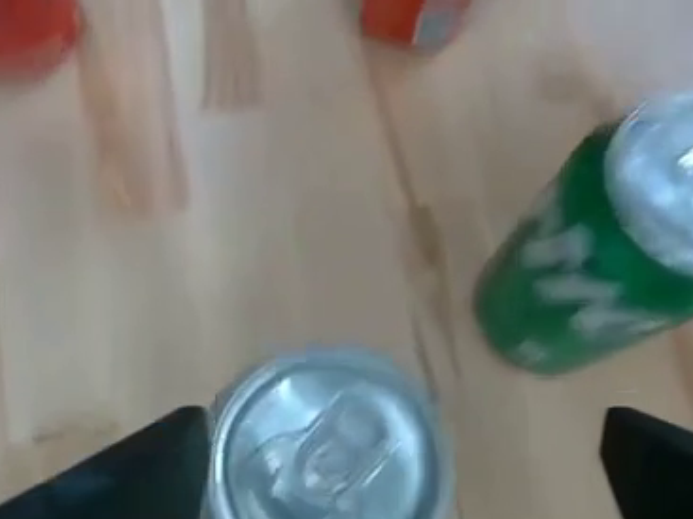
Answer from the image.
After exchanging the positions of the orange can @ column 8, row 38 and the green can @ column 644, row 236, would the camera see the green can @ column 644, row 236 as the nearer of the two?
no
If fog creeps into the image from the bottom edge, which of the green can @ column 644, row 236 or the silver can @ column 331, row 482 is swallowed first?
the silver can
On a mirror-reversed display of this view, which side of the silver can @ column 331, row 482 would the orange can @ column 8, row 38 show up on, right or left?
right
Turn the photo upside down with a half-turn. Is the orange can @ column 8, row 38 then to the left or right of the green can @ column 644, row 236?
right
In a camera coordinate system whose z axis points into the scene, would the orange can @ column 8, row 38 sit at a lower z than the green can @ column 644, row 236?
no
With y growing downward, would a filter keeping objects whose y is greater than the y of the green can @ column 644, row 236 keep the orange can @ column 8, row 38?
no
